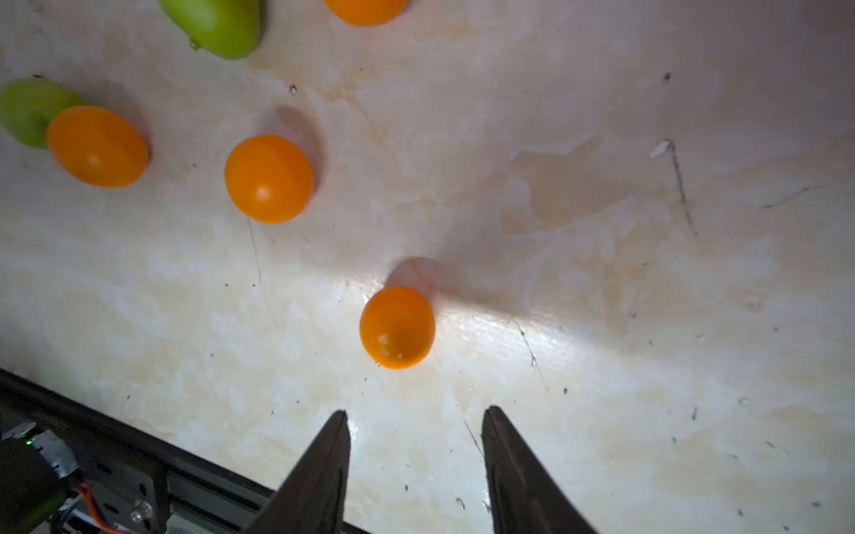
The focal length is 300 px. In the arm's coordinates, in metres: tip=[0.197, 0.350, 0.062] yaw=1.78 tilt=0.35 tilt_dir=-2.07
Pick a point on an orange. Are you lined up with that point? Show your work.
Orange: at (397, 328)
Going straight down, the gripper lands at: (443, 340)
Gap right in the image ~ -0.014 m
Gap up in the image ~ 0.017 m
Image right, in the arm's axes = (cos(yaw), sin(yaw)) = (cos(1.78), sin(1.78)) = (-0.208, 0.978)
Image up, in the arm's axes = (-sin(yaw), cos(yaw)) = (-0.978, -0.208)
Move = gap right * image right + gap up * image up = -0.014 * (-0.208, 0.978) + 0.017 * (-0.978, -0.208) = (-0.014, -0.017) m
New position = tip + move = (0.197, 0.350) + (-0.014, -0.017) = (0.183, 0.333) m
Distance to move = sqrt((-0.014)**2 + (-0.017)**2) = 0.022 m
Lined up (within 0.02 m)? 0.022 >= 0.02, so no
